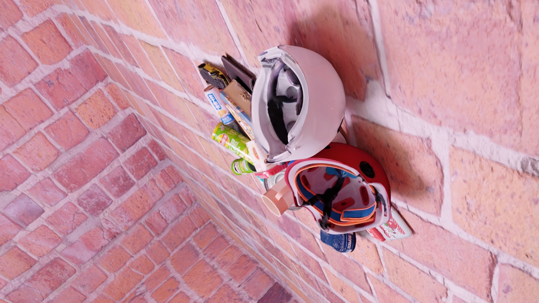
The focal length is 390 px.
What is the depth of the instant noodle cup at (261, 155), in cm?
120.0
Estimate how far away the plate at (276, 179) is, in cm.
132.4
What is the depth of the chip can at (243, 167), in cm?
150.5
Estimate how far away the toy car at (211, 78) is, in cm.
118.4
